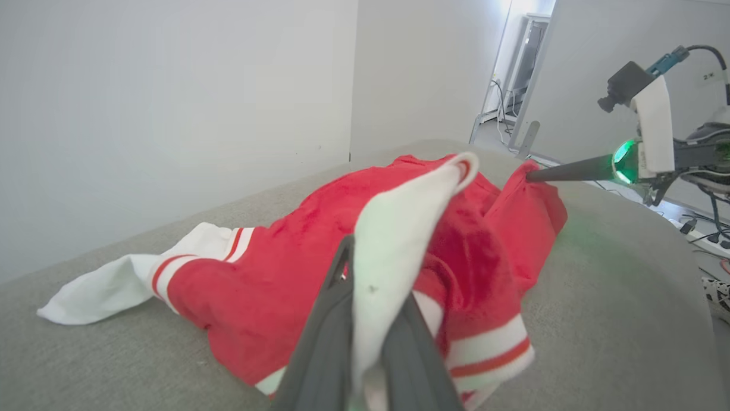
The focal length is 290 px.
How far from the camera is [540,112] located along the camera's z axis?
111.6cm

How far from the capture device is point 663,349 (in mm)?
225

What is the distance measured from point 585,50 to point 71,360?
52.93 inches

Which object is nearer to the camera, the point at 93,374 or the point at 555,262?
the point at 93,374

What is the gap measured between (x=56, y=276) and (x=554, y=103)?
1358 mm

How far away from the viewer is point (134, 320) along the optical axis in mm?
198

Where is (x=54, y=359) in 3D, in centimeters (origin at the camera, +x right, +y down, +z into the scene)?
(-18.8, 9.4, 17.1)

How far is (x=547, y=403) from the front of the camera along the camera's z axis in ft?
0.59

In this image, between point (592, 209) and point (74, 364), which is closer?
point (74, 364)

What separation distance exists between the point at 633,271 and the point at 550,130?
100.0cm

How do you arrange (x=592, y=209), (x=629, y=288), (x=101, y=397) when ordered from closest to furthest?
1. (x=101, y=397)
2. (x=629, y=288)
3. (x=592, y=209)

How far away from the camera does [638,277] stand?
0.29 metres

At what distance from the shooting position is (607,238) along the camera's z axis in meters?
0.34

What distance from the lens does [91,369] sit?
0.551 feet

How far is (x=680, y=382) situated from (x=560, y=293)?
9.8 cm

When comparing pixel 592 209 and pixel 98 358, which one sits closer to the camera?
pixel 98 358

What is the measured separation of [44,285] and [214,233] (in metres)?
0.13

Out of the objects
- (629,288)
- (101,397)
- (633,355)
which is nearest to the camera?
(101,397)

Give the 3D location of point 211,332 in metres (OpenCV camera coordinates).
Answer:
(-0.090, 0.075, 0.174)

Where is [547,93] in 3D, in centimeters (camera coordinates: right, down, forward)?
(69.3, -42.7, 107.3)

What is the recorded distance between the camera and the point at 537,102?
1.11m

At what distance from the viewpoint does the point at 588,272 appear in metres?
0.29

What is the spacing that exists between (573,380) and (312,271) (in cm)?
19.6
